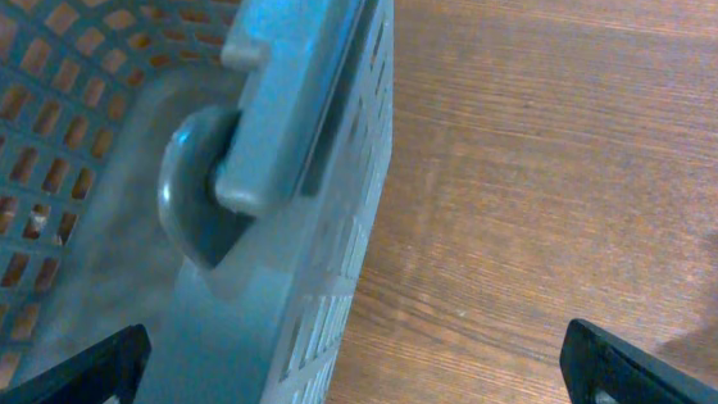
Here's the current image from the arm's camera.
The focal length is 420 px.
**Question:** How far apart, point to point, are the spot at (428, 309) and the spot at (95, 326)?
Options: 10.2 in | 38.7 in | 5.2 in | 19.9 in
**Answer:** 10.2 in

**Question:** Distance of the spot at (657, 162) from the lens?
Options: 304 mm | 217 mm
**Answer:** 304 mm

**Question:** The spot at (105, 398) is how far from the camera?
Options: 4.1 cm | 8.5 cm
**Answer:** 8.5 cm

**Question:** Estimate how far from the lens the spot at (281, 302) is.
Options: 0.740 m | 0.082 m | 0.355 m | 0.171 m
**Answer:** 0.082 m

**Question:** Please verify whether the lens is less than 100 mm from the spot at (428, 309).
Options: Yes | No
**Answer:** No

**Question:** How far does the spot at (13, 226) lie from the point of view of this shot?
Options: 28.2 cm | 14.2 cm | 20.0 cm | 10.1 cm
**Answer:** 28.2 cm

